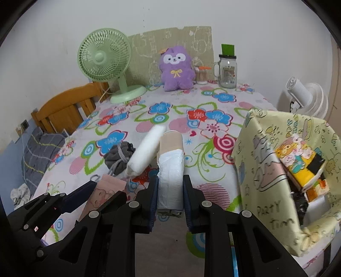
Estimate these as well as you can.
Q: How far back from pixel (254, 136) is pixel (101, 151) along the optical axis? In centimeters, please. Answer in a sentence.
A: Along the optical axis, pixel (101, 151) is offset behind pixel (254, 136) by 16.4 cm.
Q: Estimate depth: pixel (198, 169). In centimeters, please. Answer in a sentence.
A: In this image, the depth of pixel (198, 169) is roughly 20.5 cm.
Q: Please estimate how far the yellow cartoon-print bag near (276, 170) lies from pixel (101, 151). In centimeters, please. Answer in a sentence.
A: Pixel (101, 151) lies at a distance from the yellow cartoon-print bag near (276, 170) of about 31.6 cm.
Q: Hey, which is nearer the camera, pixel (150, 188) or pixel (114, 40)? Answer in a sentence.
A: When pixel (150, 188) and pixel (114, 40) are compared by distance to the camera, the closer is pixel (150, 188).
Q: Say the depth of the yellow cartoon-print bag near (276, 170). In centimeters, please. Answer in a sentence.
A: From where the picture was taken, the yellow cartoon-print bag near (276, 170) is about 7.3 cm away.
Q: Depth of pixel (139, 61) from the viewer? In centimeters, please. Answer in a sentence.
A: Along the camera's viewing axis, pixel (139, 61) is 53.1 cm out.
